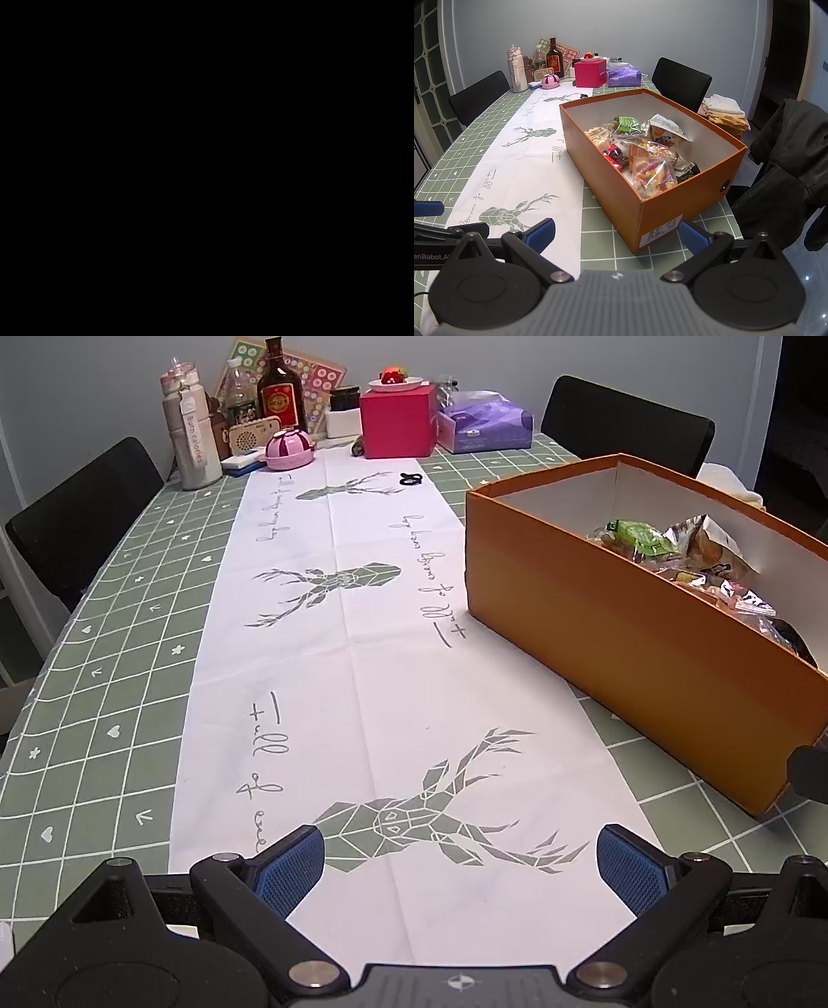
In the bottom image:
Tell which is farther away: the purple tissue pack seen at 484,420 or the white deer runner seen at 353,685. Reply in plain English.
Answer: That's the purple tissue pack.
Please report the distance between the lens and pixel 782,911. Reply in plain English.
Answer: Around 6.0 centimeters.
Which is the more distant of pixel 445,446 and pixel 239,920? Reply in plain English.
Answer: I think pixel 445,446.
Any idea how far the white deer runner seen at 353,685 is from the purple tissue pack seen at 484,420? Reply in plain English.
Answer: They're about 62.4 centimeters apart.
From where this photo was taken, how far away is the pink box seen at 399,423? Reply in plain English.
Answer: It's about 75.8 centimeters away.
How far back from the lens is pixel 456,592? Reply in plain English.
Answer: Its depth is about 45.8 centimeters.
Checking: how far is pixel 275,554 from my camera right now? Reply in plain English.
Answer: The camera is 55.3 centimeters from pixel 275,554.
